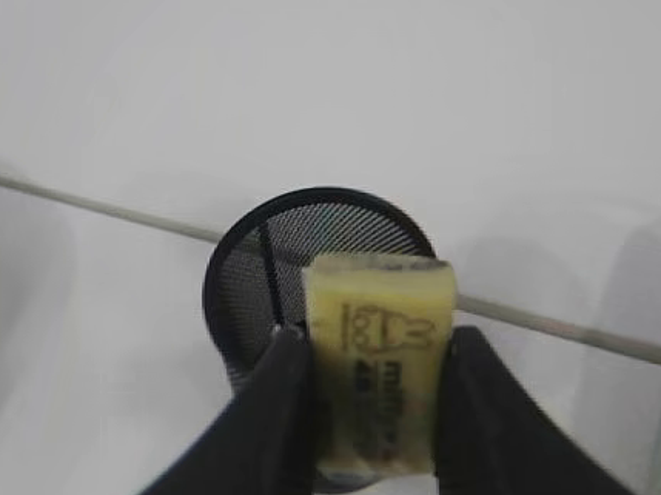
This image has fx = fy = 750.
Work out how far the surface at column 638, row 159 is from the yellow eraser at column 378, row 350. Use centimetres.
My estimate is 35.5 cm.
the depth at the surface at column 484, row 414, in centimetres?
9.0 cm from the camera.
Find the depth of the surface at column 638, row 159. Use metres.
Maybe 0.417 m.
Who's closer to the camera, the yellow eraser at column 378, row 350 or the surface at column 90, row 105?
The nearer one is the yellow eraser at column 378, row 350.
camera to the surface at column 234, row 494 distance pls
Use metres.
Around 0.077 m.
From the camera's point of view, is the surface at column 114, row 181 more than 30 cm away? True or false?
True.
